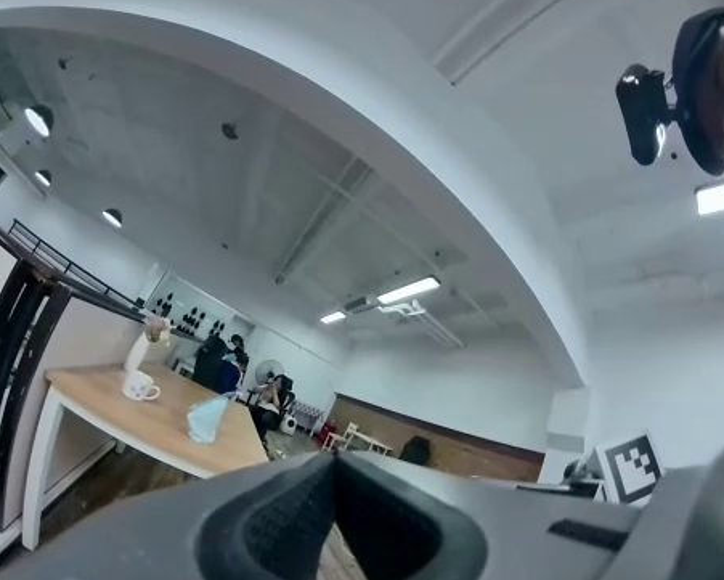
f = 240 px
From where the picture was taken, pixel 153,273 is about four hundred fifty-four centimetres away.
The photo places pixel 504,347 at a depth of three hundred twenty-five centimetres.
Between pixel 267,187 and pixel 127,359, the object deeper in the scene is pixel 267,187.
The z-distance from the camera to pixel 304,270 is five hundred forty-four centimetres.
Measured point to point, pixel 267,187 and pixel 500,437 are four hundred ninety-four centimetres apart.
By my estimate, pixel 500,437 is two hundred fifty-three centimetres from the camera.
